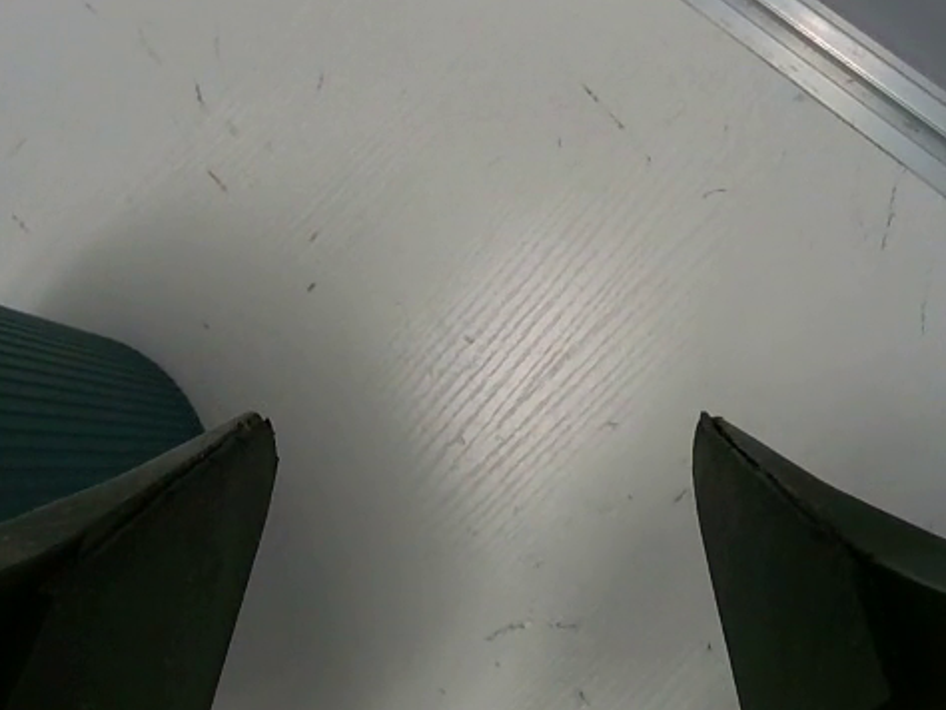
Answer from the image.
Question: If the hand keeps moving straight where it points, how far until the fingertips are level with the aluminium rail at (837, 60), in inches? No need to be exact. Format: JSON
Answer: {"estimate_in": 8}

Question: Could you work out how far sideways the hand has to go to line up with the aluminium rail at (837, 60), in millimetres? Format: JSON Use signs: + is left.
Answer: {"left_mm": -137}

